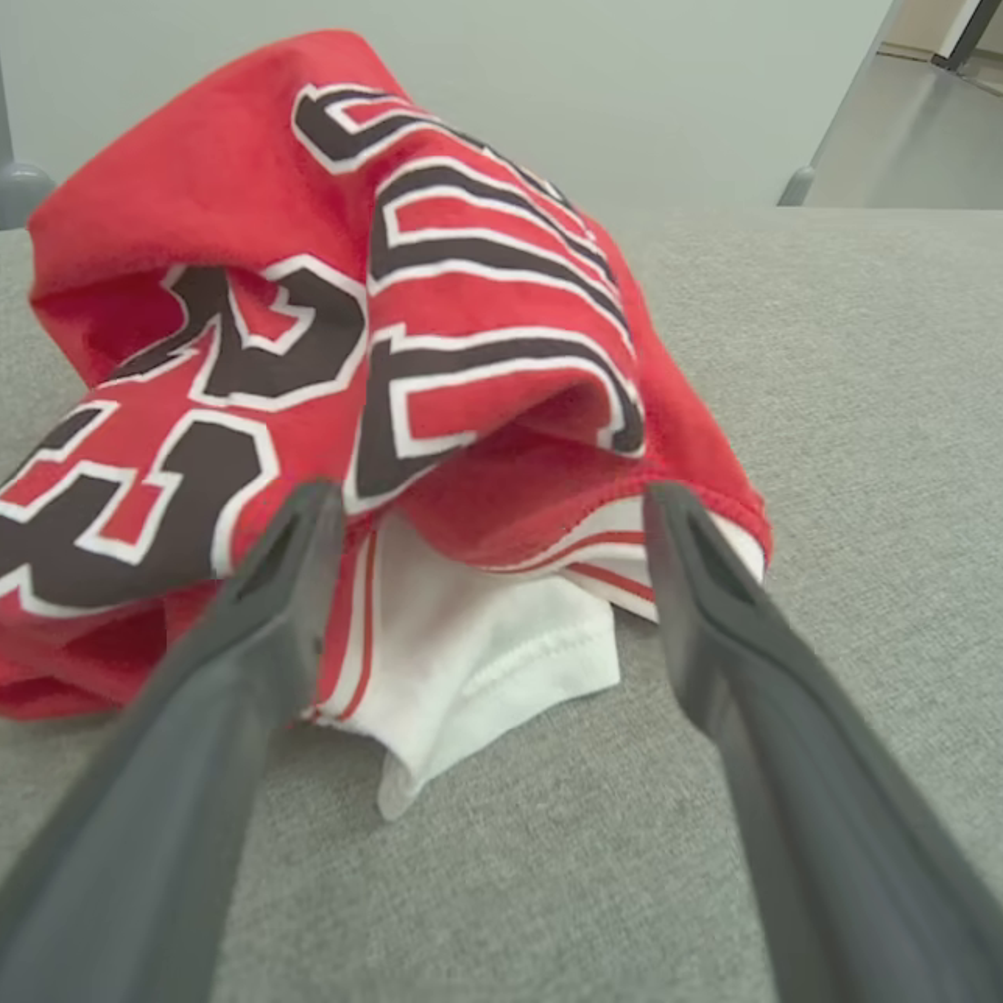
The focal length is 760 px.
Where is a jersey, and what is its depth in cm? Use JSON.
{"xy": [341, 351], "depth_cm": 14.0}
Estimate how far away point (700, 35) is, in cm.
78.6
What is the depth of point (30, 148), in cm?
56.2
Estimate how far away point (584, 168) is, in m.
0.83
